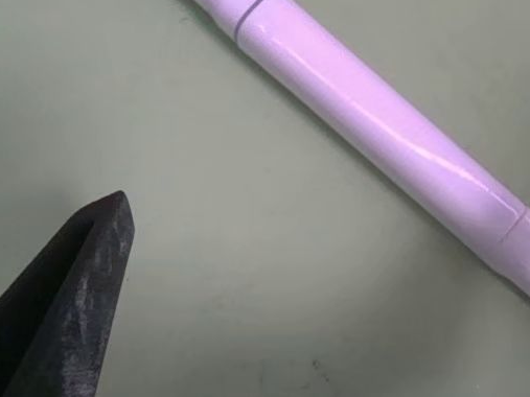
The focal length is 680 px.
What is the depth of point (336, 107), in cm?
15.8
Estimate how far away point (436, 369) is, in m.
0.165
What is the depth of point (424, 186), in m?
0.159
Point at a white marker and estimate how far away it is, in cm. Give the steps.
Location: (371, 113)
Endpoints: (355, 149), (401, 96)
Size in pixels = sqrt((401 - 355)^2 + (149 - 96)^2) = 70 px
Physical size: about 1.6 cm
Depth = focal length * physical size / size in pixels = 680 * 1.6 / 70 = 15.5 cm
